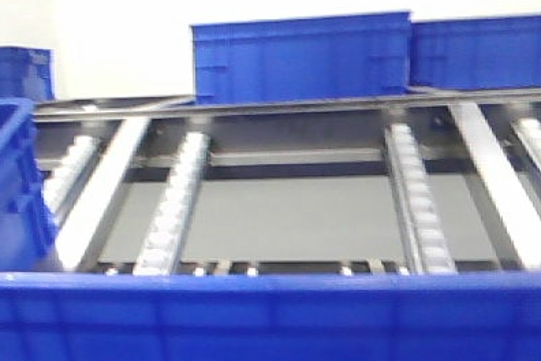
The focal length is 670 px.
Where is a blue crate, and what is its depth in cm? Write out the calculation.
Position in the image: (354, 55)
Opposite edges: (196, 66), (407, 52)
Size in the image = sqrt((407 - 196)^2 + (66 - 52)^2) = 211 px
Physical size ≈ 42.5 cm
Distance = focal length * physical size / size in the image = 670 * 42.5 / 211 = 135.0 cm
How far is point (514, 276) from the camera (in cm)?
37.6
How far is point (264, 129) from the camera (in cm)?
105.2
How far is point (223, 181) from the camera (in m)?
1.062
